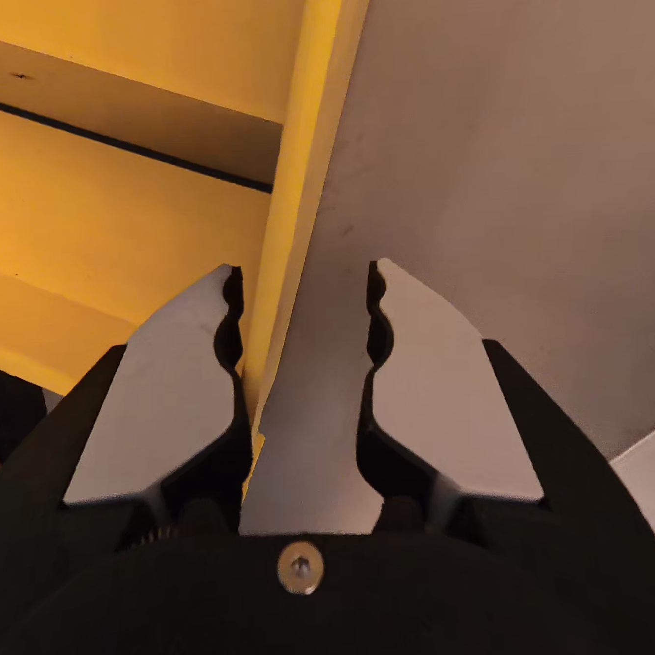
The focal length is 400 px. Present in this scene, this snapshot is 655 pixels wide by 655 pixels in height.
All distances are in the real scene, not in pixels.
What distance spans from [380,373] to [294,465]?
198mm

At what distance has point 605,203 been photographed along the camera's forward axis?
0.144m

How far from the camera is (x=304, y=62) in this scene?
5.8cm

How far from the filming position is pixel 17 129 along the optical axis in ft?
0.584

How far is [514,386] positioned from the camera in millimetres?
86

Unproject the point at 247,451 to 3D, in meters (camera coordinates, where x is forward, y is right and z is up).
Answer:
(0.080, -0.016, -0.024)

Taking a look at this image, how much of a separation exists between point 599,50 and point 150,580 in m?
0.173

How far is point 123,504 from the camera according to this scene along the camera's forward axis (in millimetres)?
63

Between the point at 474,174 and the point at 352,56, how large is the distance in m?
0.063

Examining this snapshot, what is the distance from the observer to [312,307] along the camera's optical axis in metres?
0.197

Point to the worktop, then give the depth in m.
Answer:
(576, 75), 0.125 m

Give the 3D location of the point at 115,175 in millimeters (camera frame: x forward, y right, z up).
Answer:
(181, -104, 74)

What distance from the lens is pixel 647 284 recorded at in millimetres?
157

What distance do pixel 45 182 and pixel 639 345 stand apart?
286mm

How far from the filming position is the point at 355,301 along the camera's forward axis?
0.189 meters
